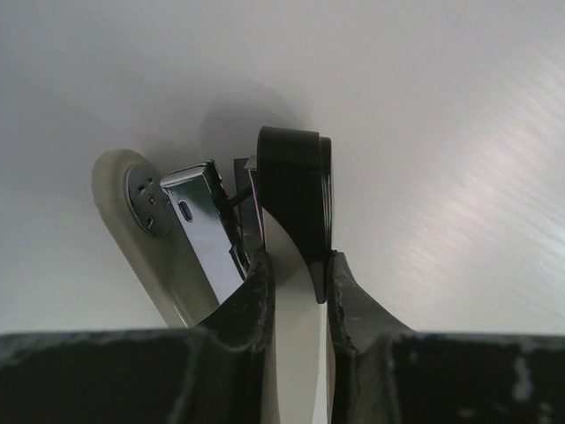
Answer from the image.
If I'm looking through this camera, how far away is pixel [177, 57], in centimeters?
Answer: About 14.5 centimeters from the camera.
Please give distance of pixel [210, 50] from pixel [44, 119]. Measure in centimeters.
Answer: About 7.3 centimeters apart.
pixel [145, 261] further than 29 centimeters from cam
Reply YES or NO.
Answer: NO
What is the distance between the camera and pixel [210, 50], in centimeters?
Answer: 14.3 centimeters or so.
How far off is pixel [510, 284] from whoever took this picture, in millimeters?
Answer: I'd estimate 178 millimeters.
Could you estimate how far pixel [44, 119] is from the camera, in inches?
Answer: Depth: 6.2 inches.
